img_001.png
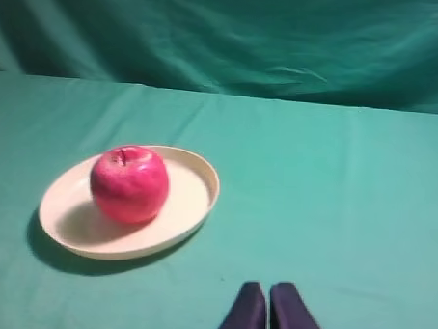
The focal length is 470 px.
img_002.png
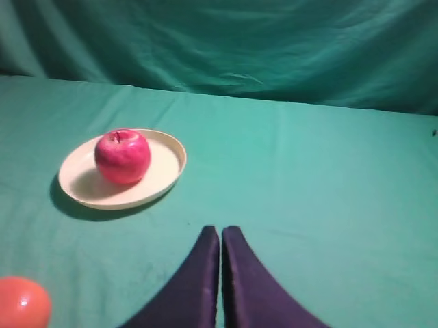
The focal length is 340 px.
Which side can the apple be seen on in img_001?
left

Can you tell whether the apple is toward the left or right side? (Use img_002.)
left

